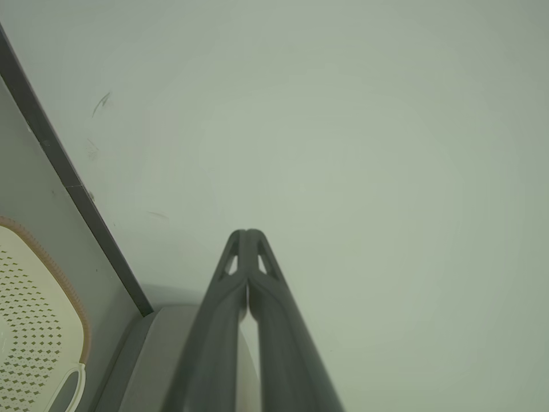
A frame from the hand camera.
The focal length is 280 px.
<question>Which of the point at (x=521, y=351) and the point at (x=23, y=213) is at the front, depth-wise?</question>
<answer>point at (x=23, y=213)</answer>
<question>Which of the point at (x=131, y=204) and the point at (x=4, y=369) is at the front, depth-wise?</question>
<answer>point at (x=4, y=369)</answer>
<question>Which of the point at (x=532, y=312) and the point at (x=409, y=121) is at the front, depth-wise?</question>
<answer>point at (x=409, y=121)</answer>
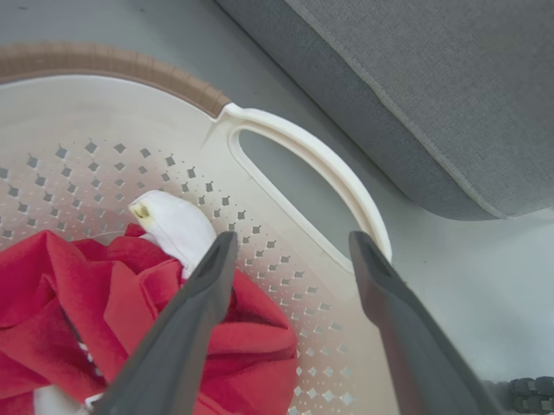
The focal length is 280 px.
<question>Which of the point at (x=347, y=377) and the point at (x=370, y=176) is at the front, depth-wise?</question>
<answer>point at (x=347, y=377)</answer>
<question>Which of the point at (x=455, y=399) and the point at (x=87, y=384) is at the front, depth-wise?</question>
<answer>point at (x=455, y=399)</answer>
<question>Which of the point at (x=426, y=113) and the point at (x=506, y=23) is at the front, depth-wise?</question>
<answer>point at (x=506, y=23)</answer>
